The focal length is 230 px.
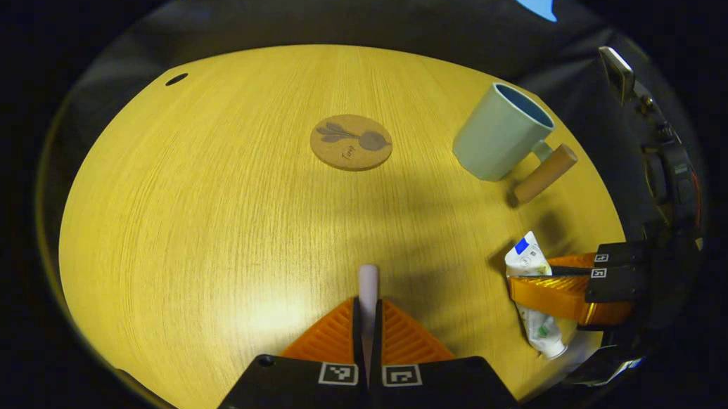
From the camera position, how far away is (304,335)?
0.311 feet

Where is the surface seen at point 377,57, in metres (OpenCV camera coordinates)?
(0.022, -0.319, 0.344)

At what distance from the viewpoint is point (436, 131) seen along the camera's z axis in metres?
0.246

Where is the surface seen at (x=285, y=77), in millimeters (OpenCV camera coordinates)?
(-115, -211, 266)

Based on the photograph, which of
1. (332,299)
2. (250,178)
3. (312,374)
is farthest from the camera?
(250,178)

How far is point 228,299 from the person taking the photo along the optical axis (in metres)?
0.125

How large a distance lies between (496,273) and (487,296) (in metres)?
0.028

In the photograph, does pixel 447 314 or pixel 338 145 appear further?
pixel 338 145

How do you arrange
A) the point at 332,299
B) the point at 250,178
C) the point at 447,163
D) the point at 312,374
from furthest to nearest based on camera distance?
the point at 447,163 → the point at 250,178 → the point at 332,299 → the point at 312,374

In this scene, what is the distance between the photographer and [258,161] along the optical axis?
0.186 meters

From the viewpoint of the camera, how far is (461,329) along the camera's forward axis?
13.9 centimetres

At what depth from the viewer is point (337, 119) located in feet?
0.736

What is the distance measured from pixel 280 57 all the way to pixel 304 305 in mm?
430

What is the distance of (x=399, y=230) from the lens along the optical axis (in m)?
0.175

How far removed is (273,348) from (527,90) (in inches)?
33.22

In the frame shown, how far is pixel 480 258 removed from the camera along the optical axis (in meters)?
0.173

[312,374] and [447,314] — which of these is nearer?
[312,374]

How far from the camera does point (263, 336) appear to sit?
0.117 m

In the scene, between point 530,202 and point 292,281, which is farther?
point 530,202

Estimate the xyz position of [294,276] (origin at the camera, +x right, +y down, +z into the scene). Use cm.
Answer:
(-4.9, 5.6, 14.4)

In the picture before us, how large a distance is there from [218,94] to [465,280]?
390mm

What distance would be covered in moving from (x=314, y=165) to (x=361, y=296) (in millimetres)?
129

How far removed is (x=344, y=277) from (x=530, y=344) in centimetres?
20.3
